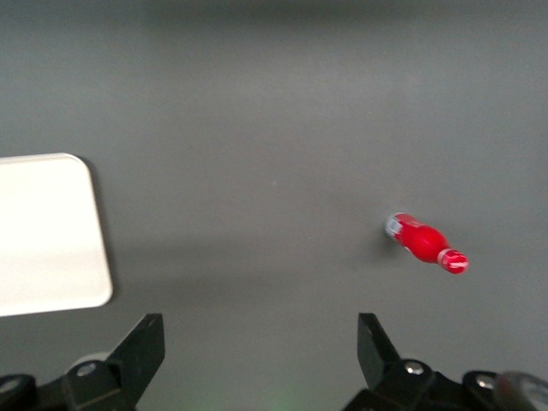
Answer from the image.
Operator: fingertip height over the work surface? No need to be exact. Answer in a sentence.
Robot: The tool tip's height over the work surface is 415 mm.
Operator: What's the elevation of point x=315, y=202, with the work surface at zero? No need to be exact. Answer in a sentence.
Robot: Measured up from the work surface, point x=315, y=202 is at 0 mm.
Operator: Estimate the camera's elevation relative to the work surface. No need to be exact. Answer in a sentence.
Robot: The lens's height over the work surface is 558 mm.
